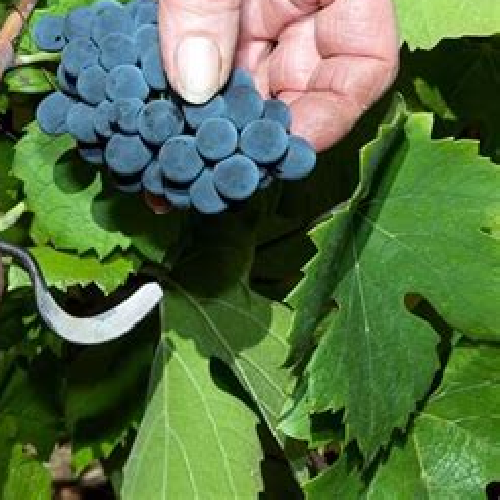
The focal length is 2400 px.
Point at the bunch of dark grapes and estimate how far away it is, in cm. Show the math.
Location: (158, 117)
Edges: (33, 37), (298, 178)
Span in pixels = sqrt((298 - 33)^2 + (178 - 37)^2) = 300 px
Physical span ≈ 9.0 cm
Distance from the camera = focal length * physical span / span in pixels = 2400 * 9.0 / 300 = 72.0 cm
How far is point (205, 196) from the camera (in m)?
0.714
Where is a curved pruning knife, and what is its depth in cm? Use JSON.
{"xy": [13, 252], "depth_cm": 77.8}
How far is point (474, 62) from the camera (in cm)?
88.5
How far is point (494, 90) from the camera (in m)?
0.889
